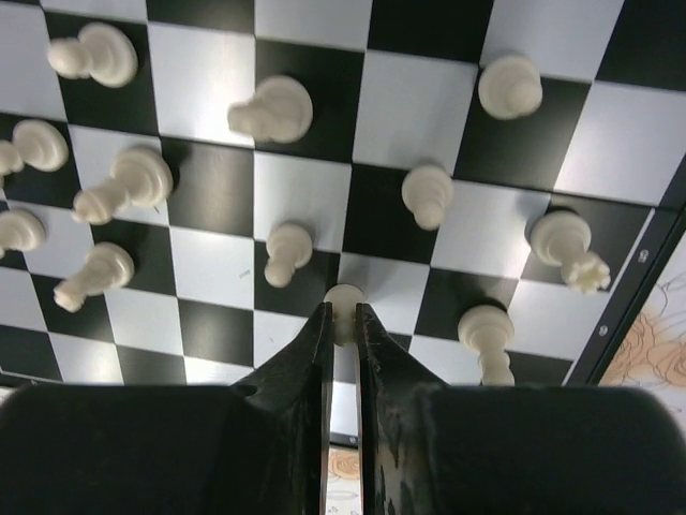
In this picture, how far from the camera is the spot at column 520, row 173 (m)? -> 0.128 metres
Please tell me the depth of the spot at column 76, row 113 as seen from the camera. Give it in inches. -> 5.3 inches
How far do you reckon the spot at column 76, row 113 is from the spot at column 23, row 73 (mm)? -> 18 millimetres
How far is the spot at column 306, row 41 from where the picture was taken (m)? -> 0.116 metres
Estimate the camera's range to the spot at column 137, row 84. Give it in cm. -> 12.7 centimetres
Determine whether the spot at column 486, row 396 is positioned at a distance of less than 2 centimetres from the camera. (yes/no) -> No
